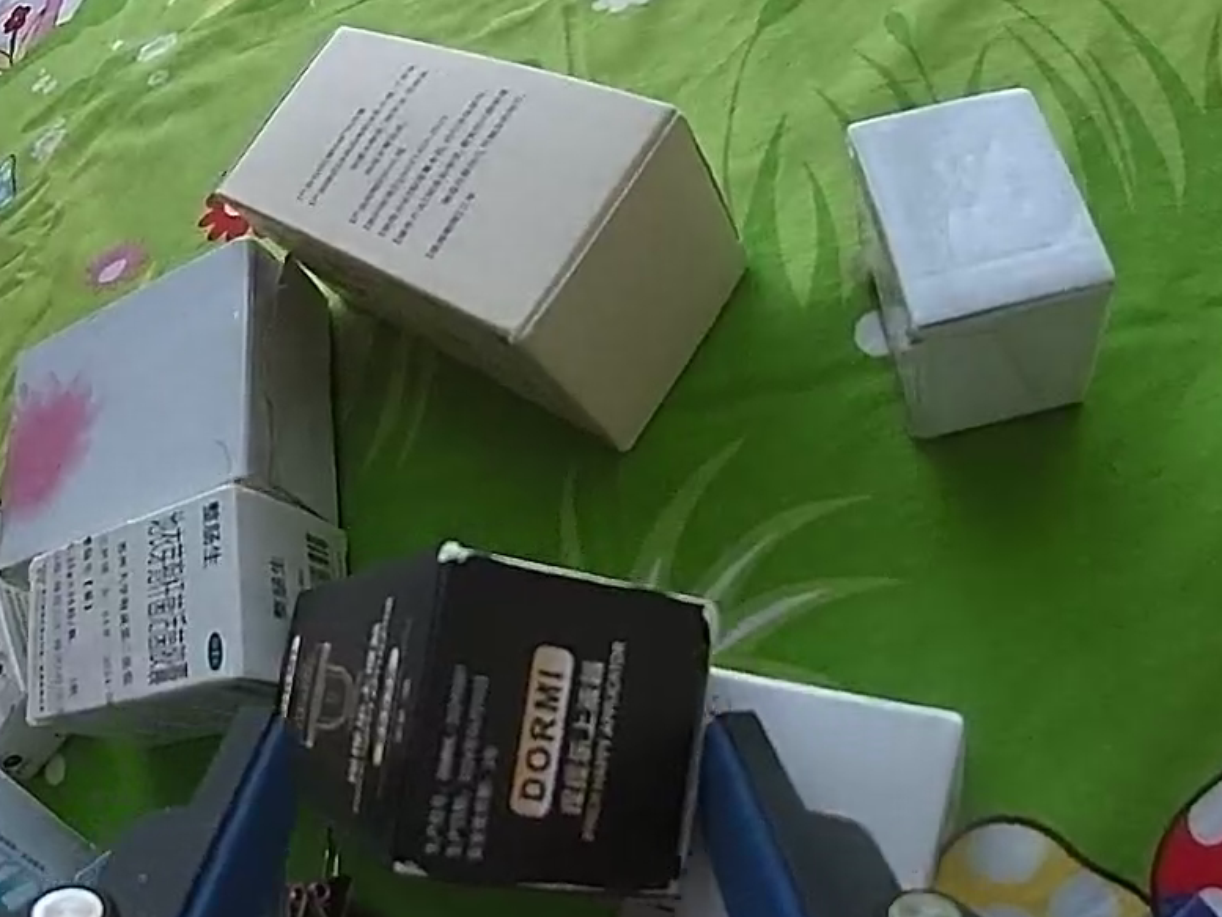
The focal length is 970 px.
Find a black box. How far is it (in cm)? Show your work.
Position in the image: (499, 721)
Opposite edges: (465, 881), (514, 562)
Size in pixels = √((514 - 465)² + (881 - 562)²) = 323 px
True size ≈ 3.6 cm
Distance = focal length × true size / size in pixels = 970 × 3.6 / 323 = 10.8 cm
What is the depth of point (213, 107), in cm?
30.9
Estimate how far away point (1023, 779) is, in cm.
14.1
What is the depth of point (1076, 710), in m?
0.140
